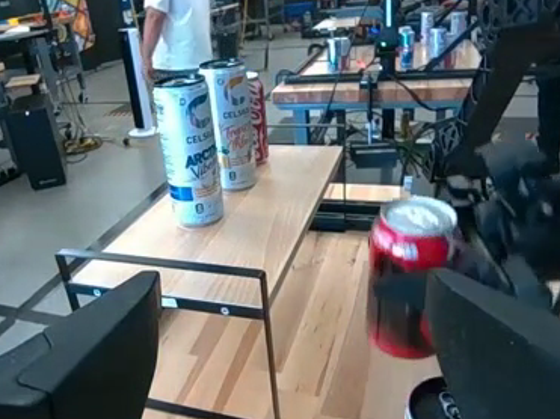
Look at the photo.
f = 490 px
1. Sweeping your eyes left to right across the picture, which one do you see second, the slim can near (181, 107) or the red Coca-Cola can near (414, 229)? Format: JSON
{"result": "the red Coca-Cola can"}
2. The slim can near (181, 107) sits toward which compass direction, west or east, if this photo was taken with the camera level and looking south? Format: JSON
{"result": "east"}
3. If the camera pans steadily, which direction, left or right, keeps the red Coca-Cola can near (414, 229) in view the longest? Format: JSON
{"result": "right"}
